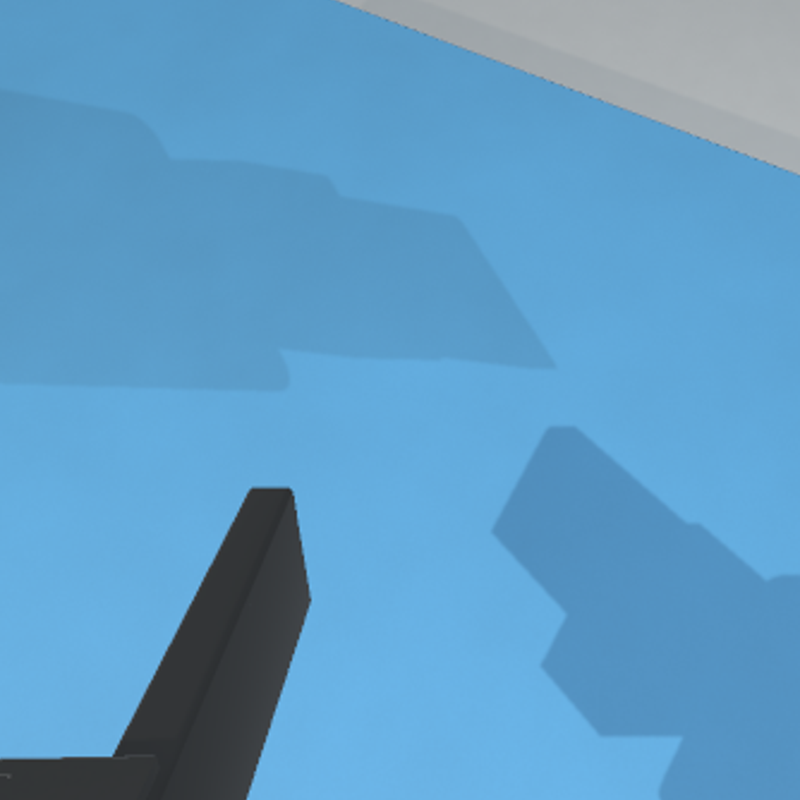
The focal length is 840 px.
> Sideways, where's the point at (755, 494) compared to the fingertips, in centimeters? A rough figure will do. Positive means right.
4
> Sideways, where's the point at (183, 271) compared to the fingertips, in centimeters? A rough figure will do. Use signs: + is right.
-10
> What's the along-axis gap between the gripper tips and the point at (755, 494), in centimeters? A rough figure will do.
5
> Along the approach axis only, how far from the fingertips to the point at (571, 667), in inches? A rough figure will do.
1
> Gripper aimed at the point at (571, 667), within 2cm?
no
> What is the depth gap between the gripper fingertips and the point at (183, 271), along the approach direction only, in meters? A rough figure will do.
0.11
